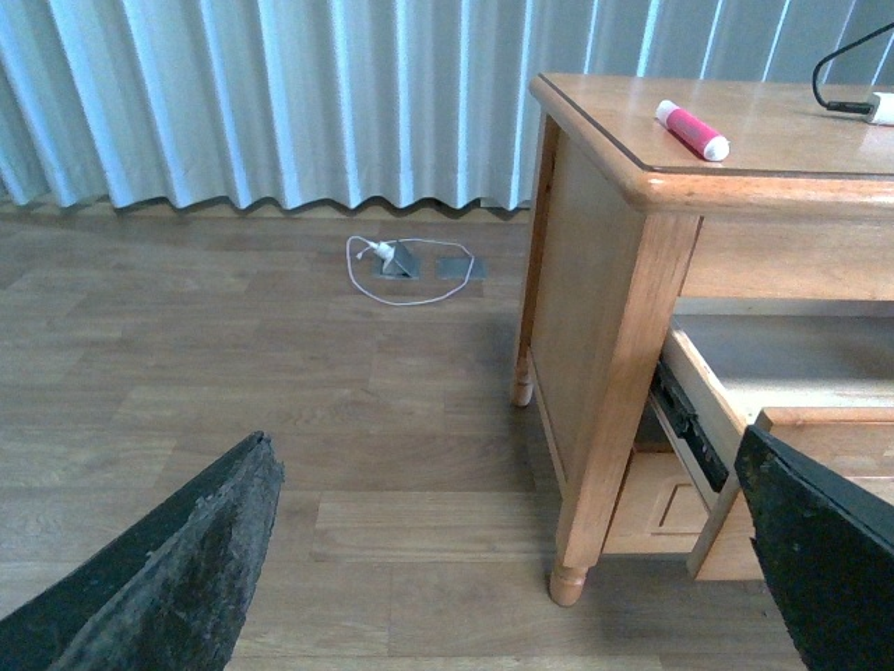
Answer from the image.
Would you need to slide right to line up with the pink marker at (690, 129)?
yep
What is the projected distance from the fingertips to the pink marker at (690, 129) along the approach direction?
Close to 12.9 inches.
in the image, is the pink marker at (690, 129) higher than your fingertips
Yep.
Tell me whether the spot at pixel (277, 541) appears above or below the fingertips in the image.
In the image, the spot at pixel (277, 541) is below the fingertips.
